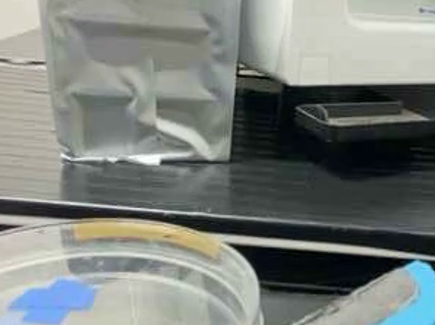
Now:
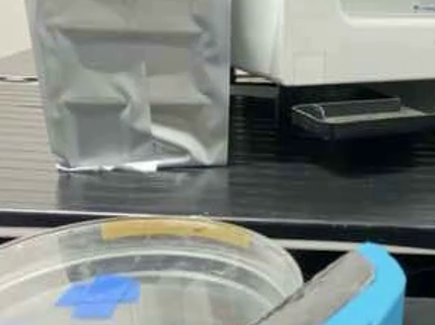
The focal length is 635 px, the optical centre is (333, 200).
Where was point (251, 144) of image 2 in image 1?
[252, 140]
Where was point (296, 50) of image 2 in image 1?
[302, 50]
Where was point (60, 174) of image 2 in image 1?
[64, 164]
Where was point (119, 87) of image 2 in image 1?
[126, 80]
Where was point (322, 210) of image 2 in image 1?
[322, 211]
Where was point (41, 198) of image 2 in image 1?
[44, 187]
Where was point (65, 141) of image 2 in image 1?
[70, 131]
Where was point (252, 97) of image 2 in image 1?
[254, 91]
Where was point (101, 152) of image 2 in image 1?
[106, 144]
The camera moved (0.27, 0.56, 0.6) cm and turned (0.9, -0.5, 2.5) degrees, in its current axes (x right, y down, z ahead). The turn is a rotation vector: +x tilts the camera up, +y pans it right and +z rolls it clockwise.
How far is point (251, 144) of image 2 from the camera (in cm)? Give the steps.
In image 1: (252, 140)
Lens distortion: small
Without the rotation = (252, 140) rotated by (-0.9, 0.5, -2.5) degrees = (255, 154)
Disparity in y = 154 - 144 = 10 px
Pixels from centre = 154 - 200 = -46 px
Depth = (focal length * move down - pixels from centre * move ahead) / disparity = (635 * 0.56 - (-46) * 0.6) / 10 = (355.6 - (-27.6)) / 10 = 383.2 / 10 = 38.3 cm
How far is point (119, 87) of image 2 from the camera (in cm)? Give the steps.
In image 1: (126, 80)
Lens distortion: small
Without the rotation = (126, 80) rotated by (-0.9, 0.5, -2.5) degrees = (128, 100)
Disparity in y = 100 - 87 = 13 px
Pixels from centre = 100 - 200 = -100 px
Depth = (focal length * move down - pixels from centre * move ahead) / disparity = (635 * 0.56 - (-100) * 0.6) / 13 = (355.6 - (-60)) / 13 = 415.6 / 13 = 32.0 cm
